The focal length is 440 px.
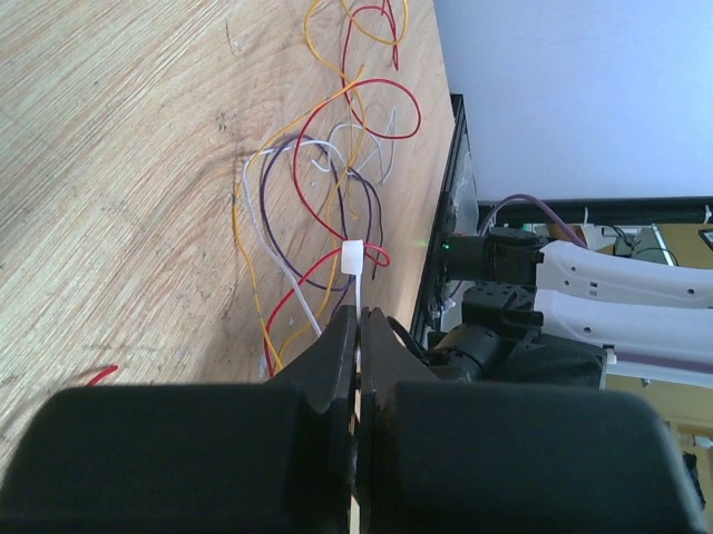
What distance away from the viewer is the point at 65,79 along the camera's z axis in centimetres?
14.2

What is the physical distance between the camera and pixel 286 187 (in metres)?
0.26

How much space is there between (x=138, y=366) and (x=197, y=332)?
3.3 cm

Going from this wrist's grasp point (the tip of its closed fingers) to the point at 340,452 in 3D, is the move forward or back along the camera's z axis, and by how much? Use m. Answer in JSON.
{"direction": "back", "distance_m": 0.097}

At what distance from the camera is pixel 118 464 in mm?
31

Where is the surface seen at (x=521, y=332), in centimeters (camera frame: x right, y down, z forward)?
(14.1, 5.4, 37.0)

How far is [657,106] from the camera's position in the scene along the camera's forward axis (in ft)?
2.20

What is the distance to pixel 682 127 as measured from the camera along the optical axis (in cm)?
68.4

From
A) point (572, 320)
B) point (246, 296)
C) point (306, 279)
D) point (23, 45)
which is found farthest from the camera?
point (572, 320)

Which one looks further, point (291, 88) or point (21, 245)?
point (291, 88)

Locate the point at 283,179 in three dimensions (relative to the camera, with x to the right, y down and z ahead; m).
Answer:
(-0.044, -0.053, 0.260)

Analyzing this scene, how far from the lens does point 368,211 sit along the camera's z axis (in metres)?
0.38

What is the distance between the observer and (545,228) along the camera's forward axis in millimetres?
877

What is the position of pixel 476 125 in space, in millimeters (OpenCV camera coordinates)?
(215, -258, 783)

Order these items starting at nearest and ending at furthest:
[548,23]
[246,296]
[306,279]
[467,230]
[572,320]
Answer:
1. [246,296]
2. [306,279]
3. [572,320]
4. [548,23]
5. [467,230]

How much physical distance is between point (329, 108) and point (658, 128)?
0.65 meters

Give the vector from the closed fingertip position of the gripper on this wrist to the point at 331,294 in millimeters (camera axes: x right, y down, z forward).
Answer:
(-13, 1, 175)

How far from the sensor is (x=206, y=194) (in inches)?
7.97

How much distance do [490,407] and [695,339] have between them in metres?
0.39

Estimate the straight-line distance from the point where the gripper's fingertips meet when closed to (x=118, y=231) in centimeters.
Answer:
8.9

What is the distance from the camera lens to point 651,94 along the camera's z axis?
2.157 ft

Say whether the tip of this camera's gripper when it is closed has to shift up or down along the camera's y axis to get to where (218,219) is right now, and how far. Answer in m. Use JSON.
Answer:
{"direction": "up", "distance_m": 0.041}

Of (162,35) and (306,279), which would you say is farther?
(306,279)

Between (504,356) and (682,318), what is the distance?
14.1 cm

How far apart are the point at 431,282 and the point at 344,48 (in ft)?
1.04

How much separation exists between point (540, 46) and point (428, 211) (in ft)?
1.06

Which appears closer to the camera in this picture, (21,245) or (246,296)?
(21,245)
